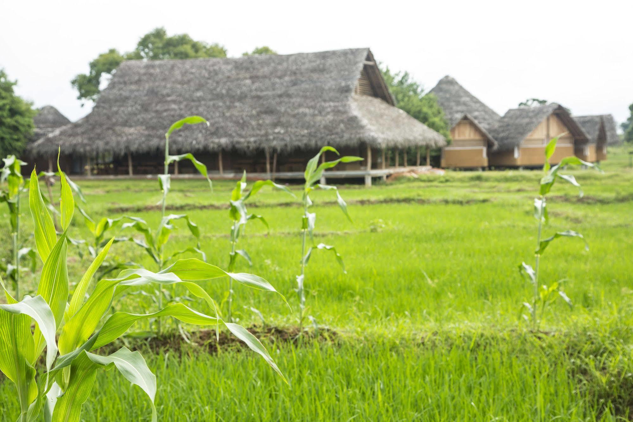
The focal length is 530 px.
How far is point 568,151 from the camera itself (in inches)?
1107

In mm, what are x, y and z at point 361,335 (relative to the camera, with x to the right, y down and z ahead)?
(265, 738, 3150)

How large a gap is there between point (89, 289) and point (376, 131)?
1484 cm

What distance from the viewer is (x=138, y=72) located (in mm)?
24062

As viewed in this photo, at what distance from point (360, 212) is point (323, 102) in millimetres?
10566

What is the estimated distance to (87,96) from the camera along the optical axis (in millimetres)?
35625

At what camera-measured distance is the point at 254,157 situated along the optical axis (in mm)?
21922

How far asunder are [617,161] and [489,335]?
36439mm

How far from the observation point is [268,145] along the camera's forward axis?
19.2 m

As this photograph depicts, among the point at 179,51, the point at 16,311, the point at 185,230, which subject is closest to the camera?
the point at 16,311

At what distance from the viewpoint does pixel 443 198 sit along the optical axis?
1292 centimetres

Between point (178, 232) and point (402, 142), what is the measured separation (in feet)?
41.8

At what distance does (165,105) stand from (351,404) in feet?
69.9

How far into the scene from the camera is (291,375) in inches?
104

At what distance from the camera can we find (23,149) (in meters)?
24.2

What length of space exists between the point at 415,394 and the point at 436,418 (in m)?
0.18

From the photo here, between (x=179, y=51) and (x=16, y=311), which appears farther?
(x=179, y=51)

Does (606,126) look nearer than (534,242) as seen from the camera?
No

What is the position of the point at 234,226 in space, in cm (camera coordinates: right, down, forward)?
(-49, 10, 319)

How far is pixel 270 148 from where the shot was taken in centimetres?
1948

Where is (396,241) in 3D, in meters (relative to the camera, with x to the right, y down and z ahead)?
(1.08, 0.42, 7.19)

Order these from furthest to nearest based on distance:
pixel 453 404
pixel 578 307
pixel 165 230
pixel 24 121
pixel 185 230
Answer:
pixel 24 121, pixel 185 230, pixel 578 307, pixel 165 230, pixel 453 404

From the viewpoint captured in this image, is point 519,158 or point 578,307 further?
point 519,158
